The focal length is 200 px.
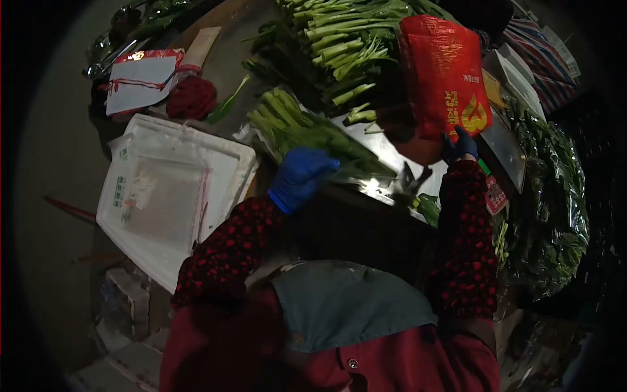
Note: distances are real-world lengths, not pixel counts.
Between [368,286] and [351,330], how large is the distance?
9.1 centimetres

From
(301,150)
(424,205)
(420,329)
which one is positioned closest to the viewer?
(420,329)

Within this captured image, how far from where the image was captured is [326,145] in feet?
1.255

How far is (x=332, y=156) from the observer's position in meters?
0.370

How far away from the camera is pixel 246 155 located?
469 millimetres

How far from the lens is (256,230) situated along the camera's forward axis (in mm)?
308

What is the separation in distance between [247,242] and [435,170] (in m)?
0.555

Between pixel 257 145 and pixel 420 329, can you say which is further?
pixel 257 145

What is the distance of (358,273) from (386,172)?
8.22 inches

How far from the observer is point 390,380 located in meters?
0.126

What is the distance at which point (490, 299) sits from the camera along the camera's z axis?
0.585ft

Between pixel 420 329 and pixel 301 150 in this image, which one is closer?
pixel 420 329

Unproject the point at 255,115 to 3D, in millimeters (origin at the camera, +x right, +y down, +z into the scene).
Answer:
(-180, -253, 488)

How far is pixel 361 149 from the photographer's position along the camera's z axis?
0.402 meters

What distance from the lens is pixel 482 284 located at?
19.4 centimetres

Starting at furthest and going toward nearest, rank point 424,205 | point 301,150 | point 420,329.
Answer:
point 424,205
point 301,150
point 420,329

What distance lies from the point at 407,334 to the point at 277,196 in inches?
10.93

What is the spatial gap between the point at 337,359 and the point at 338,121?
548 mm

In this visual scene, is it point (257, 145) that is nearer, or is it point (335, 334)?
point (335, 334)

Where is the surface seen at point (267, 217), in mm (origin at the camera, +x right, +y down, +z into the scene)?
(-88, 17, 321)

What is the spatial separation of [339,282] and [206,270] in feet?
0.663

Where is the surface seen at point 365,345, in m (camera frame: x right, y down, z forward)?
(0.045, 0.139, 0.165)

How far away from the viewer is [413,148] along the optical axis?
0.590m
